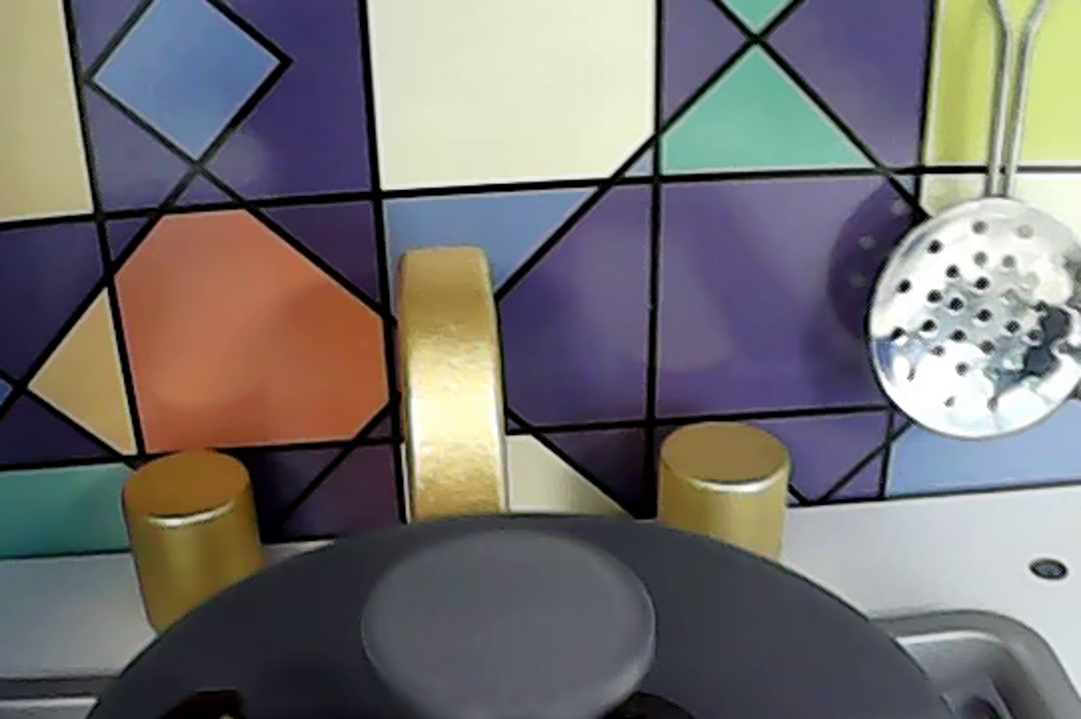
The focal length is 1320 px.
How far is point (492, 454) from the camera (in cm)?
21.6
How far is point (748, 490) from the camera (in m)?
0.258
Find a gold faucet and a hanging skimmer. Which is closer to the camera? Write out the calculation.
Gold faucet: pixel (450, 378), depth ≈ 21.2 cm
Hanging skimmer: pixel (976, 318), depth ≈ 27.3 cm
Depths: 21.2 < 27.3
Closer: gold faucet
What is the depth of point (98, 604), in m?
0.289
